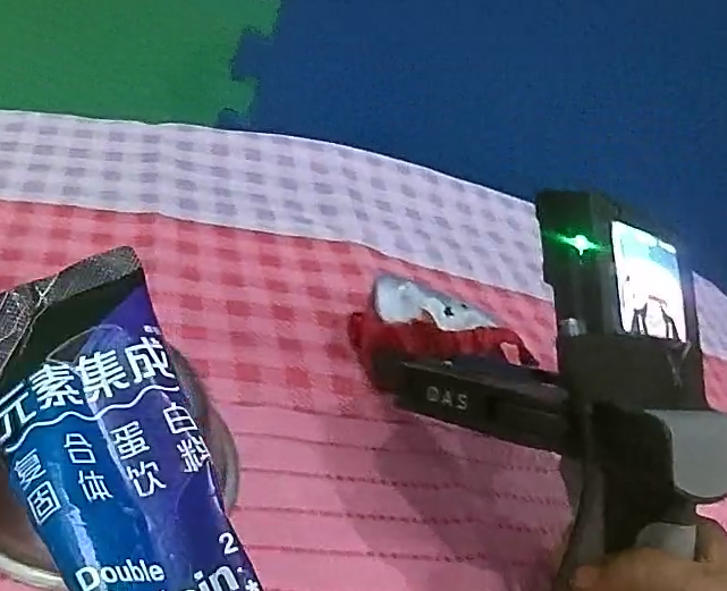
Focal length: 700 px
Check whether the point at 284,283 lies at a greater depth than the point at 330,504.
=> yes
Check whether the point at 622,208 lies at a greater depth than the point at 407,143.
=> no
Check whether the point at 42,361 lies at a greater depth than the point at 447,180.
=> no
Tell me the distance between the camera and the point at 241,526. Answer in a sentence.
=> The camera sees the point at 241,526 at a depth of 0.266 m.
Next, the distance between the point at 241,526 and the point at 284,283. Answer in a sentence.
=> A string stretched from the point at 241,526 to the point at 284,283 would measure 0.181 m.
